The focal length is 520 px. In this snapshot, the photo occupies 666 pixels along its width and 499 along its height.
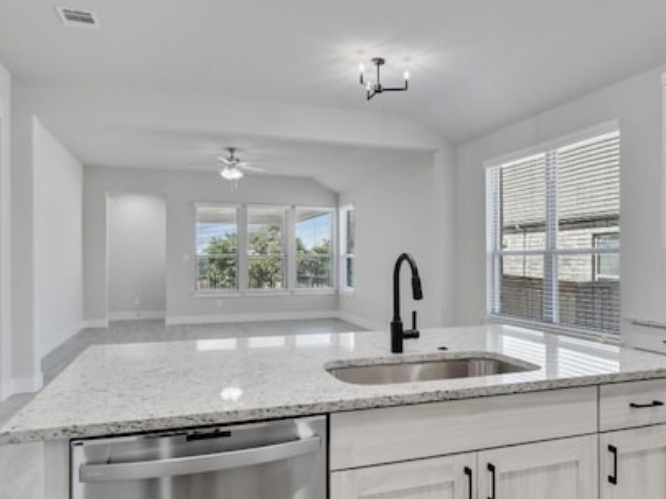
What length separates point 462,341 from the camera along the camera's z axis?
214 cm

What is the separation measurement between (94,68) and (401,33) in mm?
2694

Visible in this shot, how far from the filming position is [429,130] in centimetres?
616

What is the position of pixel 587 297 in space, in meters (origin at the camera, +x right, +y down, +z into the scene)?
(2.16, 0.40, 4.37)

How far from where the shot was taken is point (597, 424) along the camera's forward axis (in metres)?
1.57

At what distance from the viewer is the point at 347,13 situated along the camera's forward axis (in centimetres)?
361

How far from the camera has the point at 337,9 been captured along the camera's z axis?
3.55 metres

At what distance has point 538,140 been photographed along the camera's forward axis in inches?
192

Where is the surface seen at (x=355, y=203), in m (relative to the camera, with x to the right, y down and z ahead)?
(0.40, -0.82, 9.30)

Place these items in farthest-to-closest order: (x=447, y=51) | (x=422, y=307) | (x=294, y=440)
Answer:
(x=422, y=307)
(x=447, y=51)
(x=294, y=440)

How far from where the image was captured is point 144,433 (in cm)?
119

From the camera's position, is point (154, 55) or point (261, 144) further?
point (261, 144)

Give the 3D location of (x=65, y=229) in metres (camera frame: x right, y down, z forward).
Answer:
(-3.75, -0.28, 7.44)

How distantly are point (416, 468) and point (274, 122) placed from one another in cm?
468

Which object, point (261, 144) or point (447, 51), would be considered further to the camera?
point (261, 144)

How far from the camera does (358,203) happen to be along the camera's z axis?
29.8ft

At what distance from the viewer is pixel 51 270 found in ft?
21.8

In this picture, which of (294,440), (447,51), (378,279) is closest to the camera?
(294,440)

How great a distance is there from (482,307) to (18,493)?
4.49 metres

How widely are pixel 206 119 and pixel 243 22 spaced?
1.74 meters

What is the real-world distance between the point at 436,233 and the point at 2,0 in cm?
462

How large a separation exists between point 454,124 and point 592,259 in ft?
7.20

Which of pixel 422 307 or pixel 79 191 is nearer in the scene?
pixel 422 307
